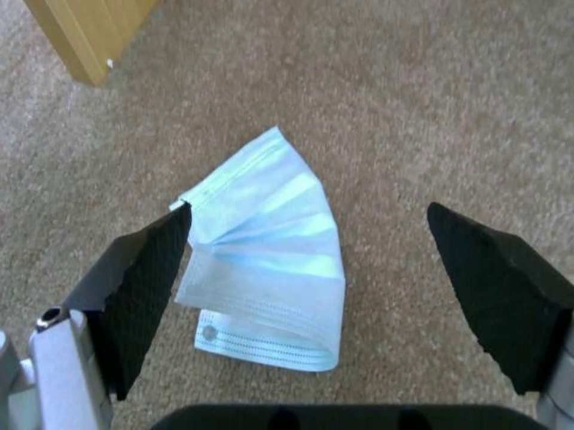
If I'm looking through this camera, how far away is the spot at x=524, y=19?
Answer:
Roughly 11.6 inches.
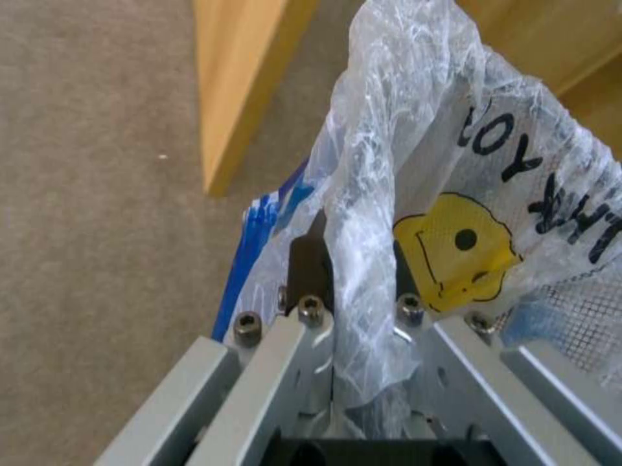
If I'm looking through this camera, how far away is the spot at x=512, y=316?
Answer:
Roughly 9.1 inches.
